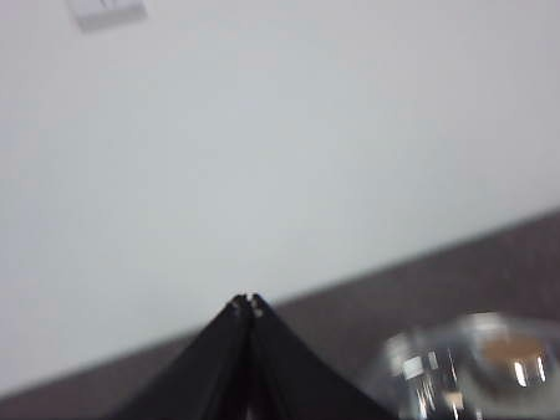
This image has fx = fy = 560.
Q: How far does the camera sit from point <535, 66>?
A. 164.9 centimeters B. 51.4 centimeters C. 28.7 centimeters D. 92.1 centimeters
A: D
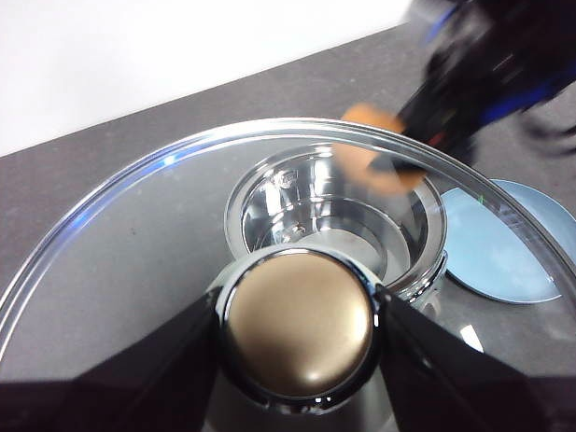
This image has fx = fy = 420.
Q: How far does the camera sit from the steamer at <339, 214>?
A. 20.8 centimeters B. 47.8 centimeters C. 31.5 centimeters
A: B
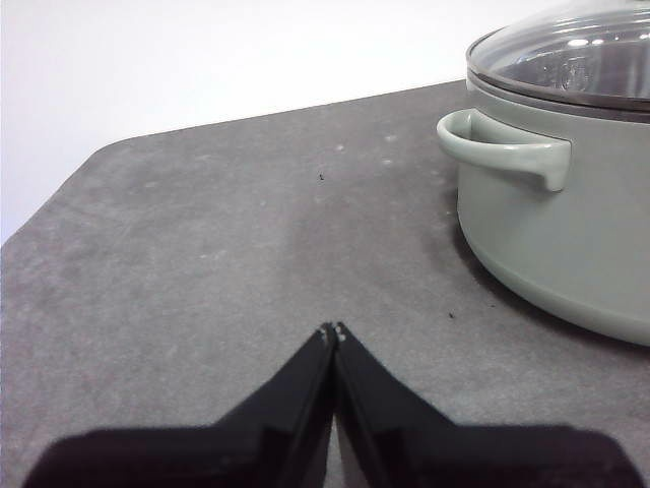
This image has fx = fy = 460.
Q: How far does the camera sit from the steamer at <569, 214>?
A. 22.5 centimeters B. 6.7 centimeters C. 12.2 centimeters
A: A
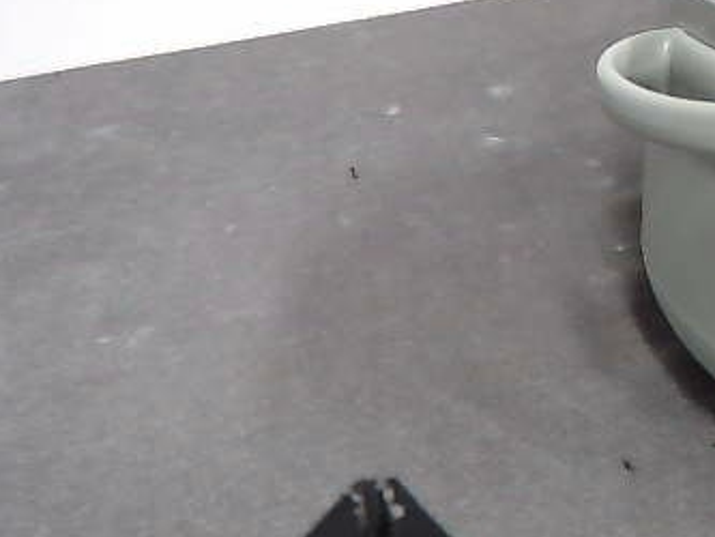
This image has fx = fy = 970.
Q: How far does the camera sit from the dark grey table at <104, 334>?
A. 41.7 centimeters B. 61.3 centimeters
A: A
